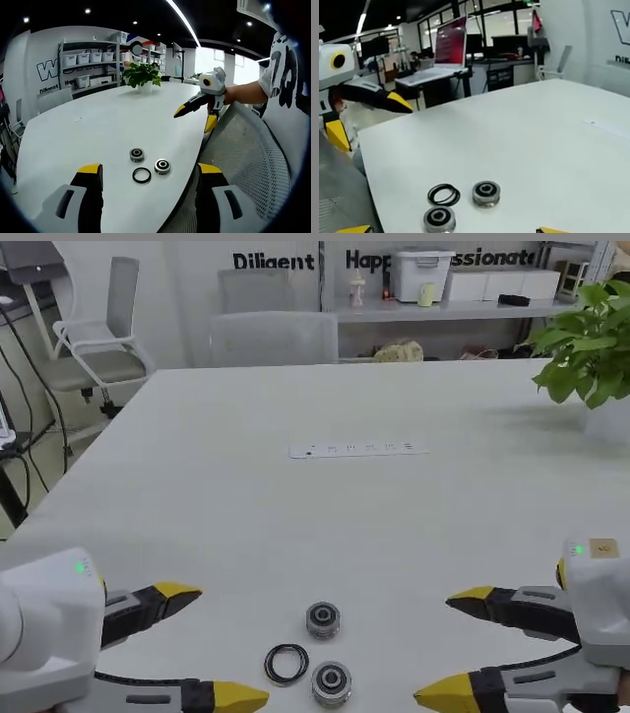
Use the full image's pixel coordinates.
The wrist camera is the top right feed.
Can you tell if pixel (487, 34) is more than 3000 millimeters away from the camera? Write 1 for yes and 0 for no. 1
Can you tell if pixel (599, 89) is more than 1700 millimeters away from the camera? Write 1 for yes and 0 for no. 0
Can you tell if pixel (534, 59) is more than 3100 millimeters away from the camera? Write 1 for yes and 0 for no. 0
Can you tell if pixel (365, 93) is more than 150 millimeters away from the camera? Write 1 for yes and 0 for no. 1
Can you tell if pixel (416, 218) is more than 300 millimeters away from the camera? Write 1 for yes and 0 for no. 0
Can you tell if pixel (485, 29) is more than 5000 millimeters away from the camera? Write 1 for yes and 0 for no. 0
